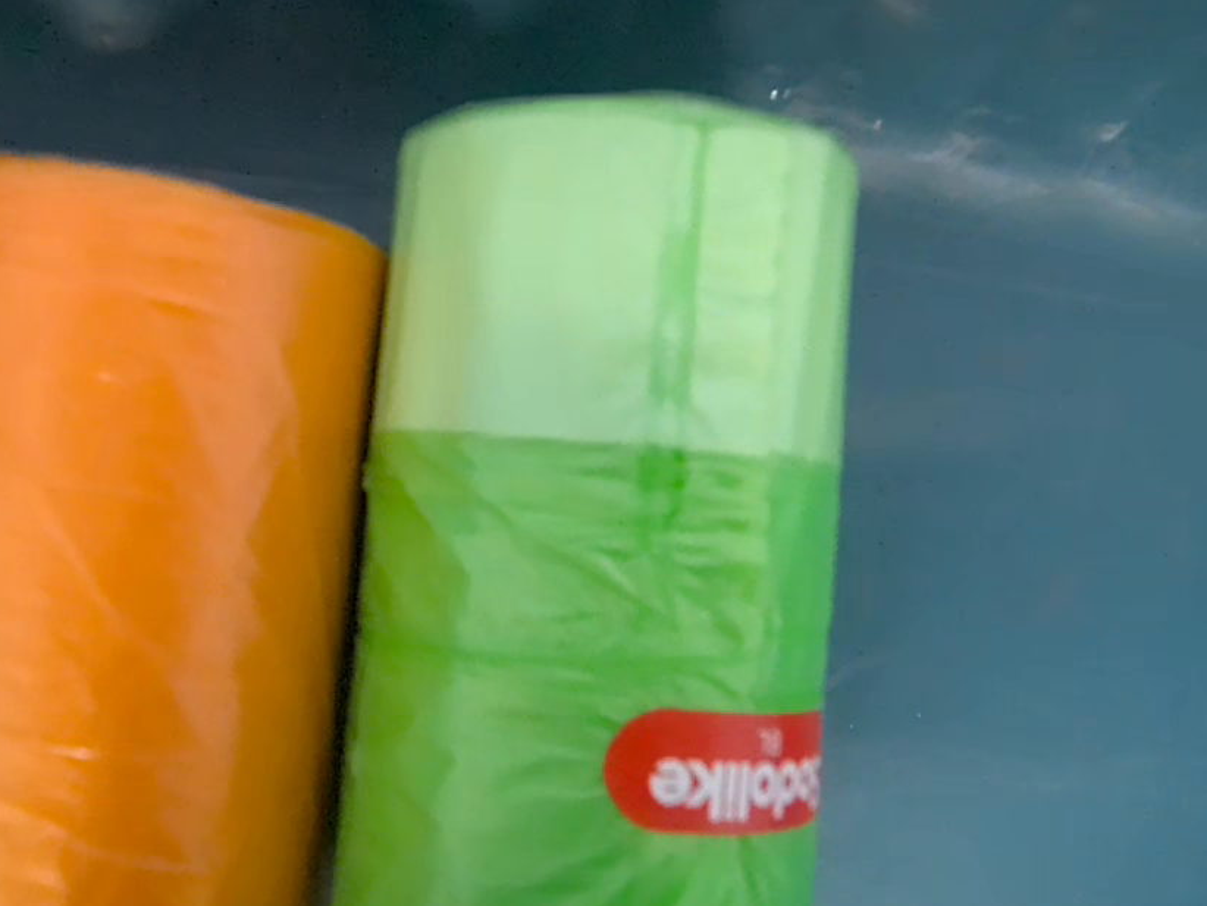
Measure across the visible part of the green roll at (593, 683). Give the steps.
Real size ≈ 3.8 cm
Endpoints: (358, 667), (819, 700)
Size in the image = √((819 − 358)² + (700 − 667)²) = 462 px
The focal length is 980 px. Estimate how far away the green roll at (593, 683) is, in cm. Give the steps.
Depth = focal length × real size ÷ size in the image = 980 × 3.8 ÷ 462 = 8.1 cm
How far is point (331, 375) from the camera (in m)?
0.09
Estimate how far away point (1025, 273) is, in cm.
13.0
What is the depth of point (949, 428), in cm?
13.0
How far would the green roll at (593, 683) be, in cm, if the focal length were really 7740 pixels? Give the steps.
Depth = focal length × real size ÷ size in the image = 7740 × 3.8 ÷ 462 = 63.7 cm
